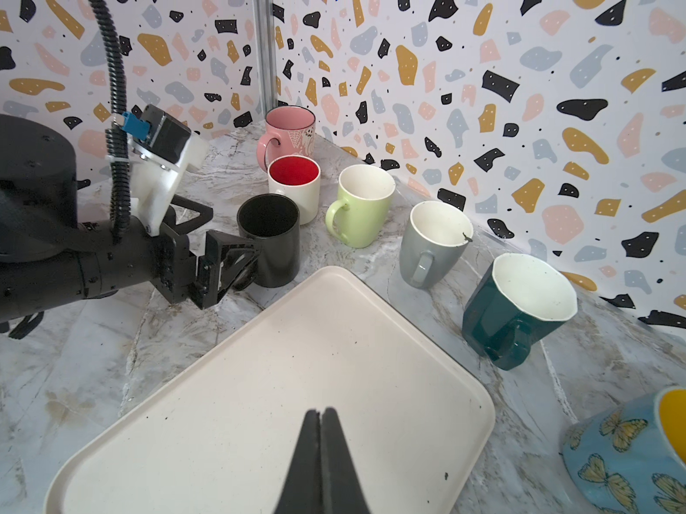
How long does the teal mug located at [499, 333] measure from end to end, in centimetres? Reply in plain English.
Lengthwise, the teal mug located at [499, 333] comes in at around 11.8cm.
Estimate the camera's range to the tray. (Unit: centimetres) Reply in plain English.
The depth of the tray is 28.5cm.
